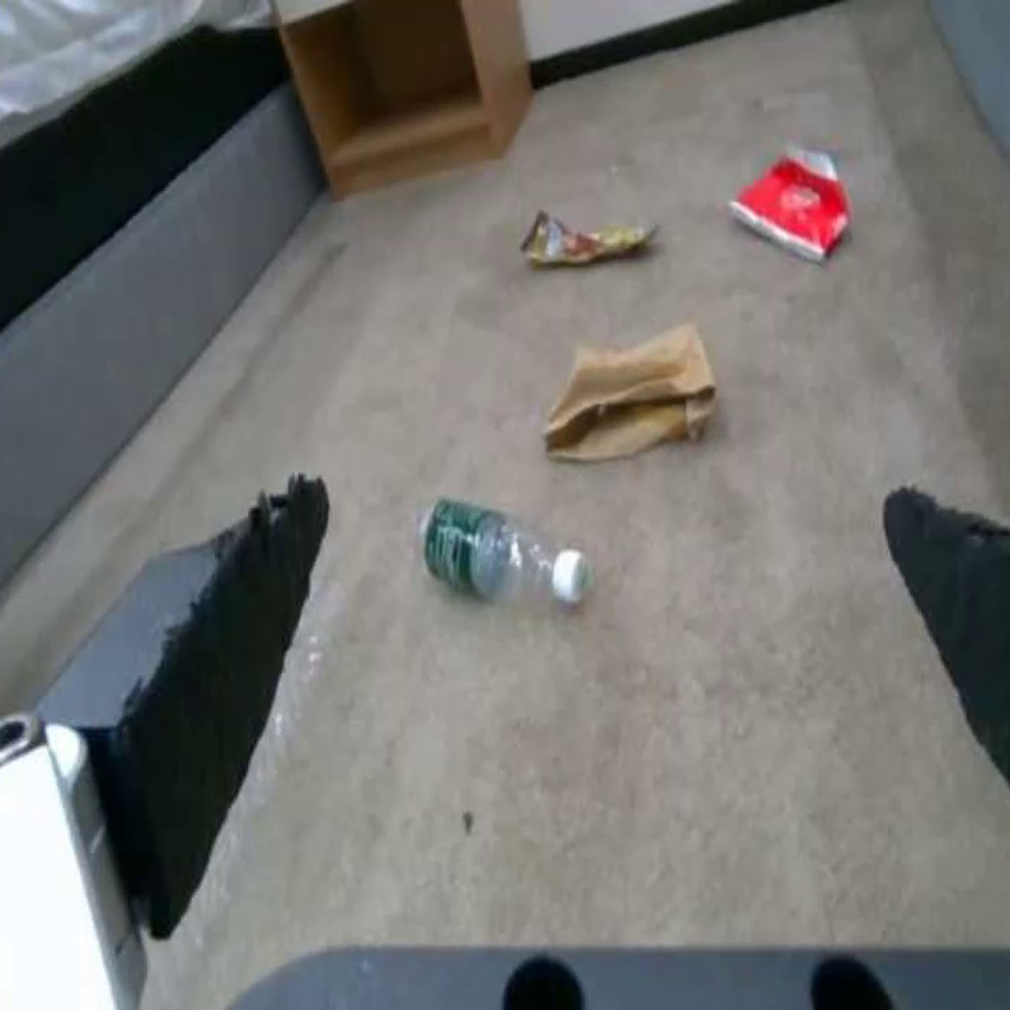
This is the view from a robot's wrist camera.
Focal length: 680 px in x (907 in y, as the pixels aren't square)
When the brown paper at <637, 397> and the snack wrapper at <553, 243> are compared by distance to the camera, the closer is the brown paper.
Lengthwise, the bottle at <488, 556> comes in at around 16 centimetres.
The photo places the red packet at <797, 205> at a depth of 87 centimetres.
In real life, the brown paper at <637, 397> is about 17 centimetres long.
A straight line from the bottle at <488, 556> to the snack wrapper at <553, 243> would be 54 centimetres long.
